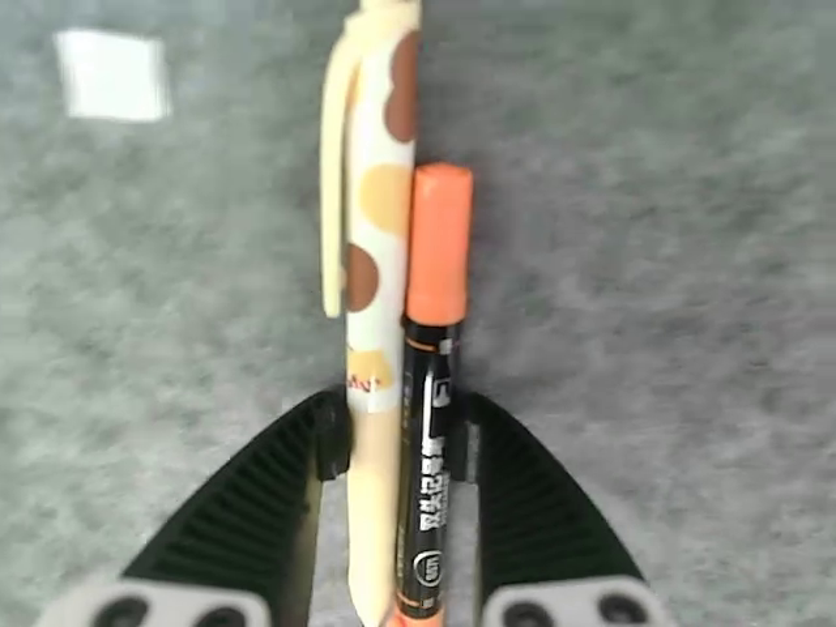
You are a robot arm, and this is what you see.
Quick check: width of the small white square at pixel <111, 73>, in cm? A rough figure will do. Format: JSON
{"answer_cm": 2}
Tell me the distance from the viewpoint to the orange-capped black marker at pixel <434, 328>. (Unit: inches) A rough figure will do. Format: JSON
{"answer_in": 5}
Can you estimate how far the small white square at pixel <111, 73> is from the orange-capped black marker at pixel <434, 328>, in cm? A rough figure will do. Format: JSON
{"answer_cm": 9}
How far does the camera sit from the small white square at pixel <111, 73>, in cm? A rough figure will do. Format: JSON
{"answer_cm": 13}
